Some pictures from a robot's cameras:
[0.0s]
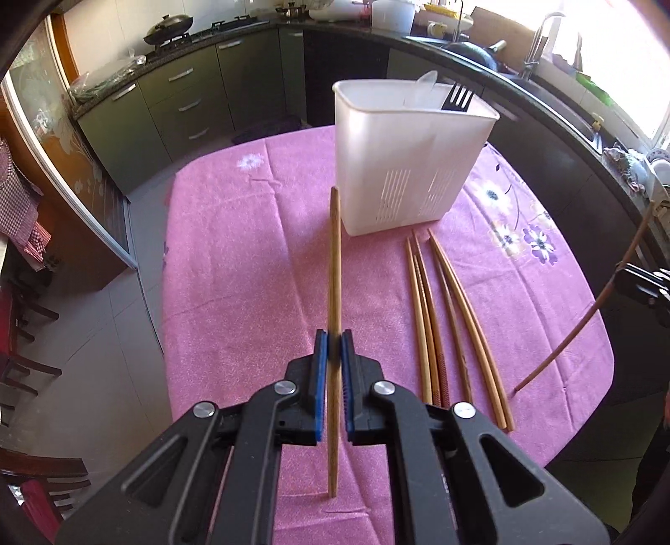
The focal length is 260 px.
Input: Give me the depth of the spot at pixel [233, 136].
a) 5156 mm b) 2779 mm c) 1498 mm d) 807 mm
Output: c) 1498 mm
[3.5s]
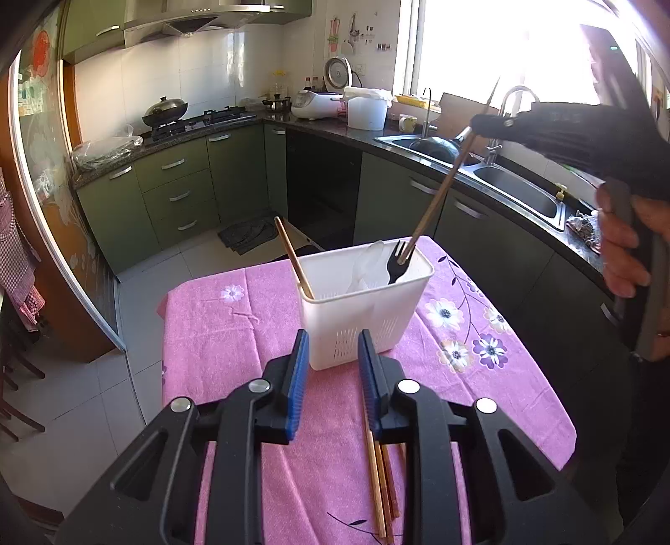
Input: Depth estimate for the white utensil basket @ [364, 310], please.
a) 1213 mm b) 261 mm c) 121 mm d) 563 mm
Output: b) 261 mm
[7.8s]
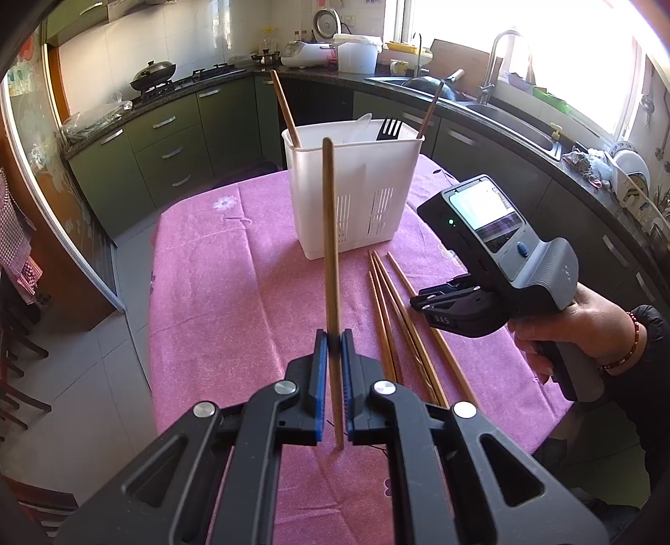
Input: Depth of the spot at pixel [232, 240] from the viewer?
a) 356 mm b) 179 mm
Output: a) 356 mm
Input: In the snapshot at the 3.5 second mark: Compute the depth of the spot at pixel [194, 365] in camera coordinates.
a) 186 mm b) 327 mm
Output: b) 327 mm
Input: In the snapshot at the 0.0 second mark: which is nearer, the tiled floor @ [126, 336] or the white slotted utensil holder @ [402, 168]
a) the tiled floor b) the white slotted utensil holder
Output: b) the white slotted utensil holder
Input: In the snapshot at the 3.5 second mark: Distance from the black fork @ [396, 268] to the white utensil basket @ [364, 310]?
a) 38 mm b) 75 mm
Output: b) 75 mm
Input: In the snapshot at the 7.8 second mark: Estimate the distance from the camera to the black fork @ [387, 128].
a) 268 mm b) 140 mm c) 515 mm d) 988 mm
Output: a) 268 mm
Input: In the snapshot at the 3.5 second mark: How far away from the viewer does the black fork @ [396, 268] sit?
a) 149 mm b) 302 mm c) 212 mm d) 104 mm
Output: b) 302 mm
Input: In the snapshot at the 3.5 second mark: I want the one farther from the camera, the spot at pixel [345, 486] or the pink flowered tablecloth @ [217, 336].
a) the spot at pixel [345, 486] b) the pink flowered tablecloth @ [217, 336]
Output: b) the pink flowered tablecloth @ [217, 336]
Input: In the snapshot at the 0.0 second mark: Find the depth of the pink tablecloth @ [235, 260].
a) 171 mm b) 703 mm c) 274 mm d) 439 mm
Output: c) 274 mm
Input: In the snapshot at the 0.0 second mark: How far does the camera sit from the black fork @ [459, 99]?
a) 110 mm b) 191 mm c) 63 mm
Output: b) 191 mm
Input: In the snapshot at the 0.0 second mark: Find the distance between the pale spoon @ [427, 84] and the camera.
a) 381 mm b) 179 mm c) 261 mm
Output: b) 179 mm
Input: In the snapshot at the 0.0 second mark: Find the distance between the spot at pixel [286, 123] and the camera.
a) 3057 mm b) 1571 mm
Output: b) 1571 mm
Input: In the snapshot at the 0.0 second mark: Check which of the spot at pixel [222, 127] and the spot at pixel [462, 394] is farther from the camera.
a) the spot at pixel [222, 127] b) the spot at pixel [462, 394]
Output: a) the spot at pixel [222, 127]
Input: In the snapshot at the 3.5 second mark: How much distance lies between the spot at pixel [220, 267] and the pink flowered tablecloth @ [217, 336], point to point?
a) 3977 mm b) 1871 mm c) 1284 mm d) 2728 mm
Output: c) 1284 mm
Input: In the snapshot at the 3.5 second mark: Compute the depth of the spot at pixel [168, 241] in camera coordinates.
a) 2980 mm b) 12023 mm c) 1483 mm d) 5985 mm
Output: c) 1483 mm
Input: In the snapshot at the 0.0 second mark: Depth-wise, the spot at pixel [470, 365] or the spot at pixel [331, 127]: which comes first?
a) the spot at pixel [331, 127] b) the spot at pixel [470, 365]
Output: b) the spot at pixel [470, 365]
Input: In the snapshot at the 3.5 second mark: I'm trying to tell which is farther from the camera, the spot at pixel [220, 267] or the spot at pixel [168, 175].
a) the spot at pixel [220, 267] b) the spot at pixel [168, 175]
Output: a) the spot at pixel [220, 267]
